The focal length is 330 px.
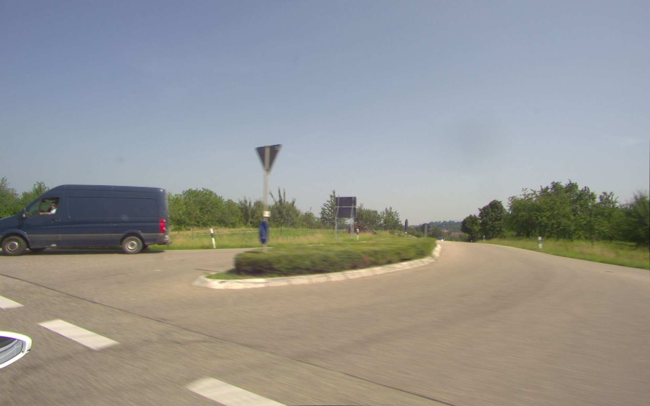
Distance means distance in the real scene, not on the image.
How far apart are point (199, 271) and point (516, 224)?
52.9 metres

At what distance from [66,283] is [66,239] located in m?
6.95

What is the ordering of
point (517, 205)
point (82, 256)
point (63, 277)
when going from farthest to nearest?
1. point (517, 205)
2. point (82, 256)
3. point (63, 277)

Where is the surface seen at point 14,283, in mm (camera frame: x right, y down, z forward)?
(-6254, 1441, 6685)

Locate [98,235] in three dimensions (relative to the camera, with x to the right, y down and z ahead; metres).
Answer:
(-8.67, 0.96, 12.69)

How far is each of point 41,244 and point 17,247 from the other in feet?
5.55

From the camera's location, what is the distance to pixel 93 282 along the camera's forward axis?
6933mm

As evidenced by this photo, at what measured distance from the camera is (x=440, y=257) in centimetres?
1330

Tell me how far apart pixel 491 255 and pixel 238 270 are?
12.9 m

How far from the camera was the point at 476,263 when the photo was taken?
38.7ft

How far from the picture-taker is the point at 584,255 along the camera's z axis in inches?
699

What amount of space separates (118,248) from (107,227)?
1186mm

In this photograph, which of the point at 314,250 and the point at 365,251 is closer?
the point at 314,250

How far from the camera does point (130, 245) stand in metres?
13.1

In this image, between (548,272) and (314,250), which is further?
(548,272)

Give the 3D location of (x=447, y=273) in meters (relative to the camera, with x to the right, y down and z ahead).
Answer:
(3.40, 1.73, 9.28)

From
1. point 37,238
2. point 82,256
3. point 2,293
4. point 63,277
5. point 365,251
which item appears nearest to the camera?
point 2,293

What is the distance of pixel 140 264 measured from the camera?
9448mm

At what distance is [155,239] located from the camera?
43.9 ft

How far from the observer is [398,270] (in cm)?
943

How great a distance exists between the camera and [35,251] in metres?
11.7

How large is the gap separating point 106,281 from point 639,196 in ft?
106

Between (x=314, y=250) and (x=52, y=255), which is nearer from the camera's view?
(x=314, y=250)
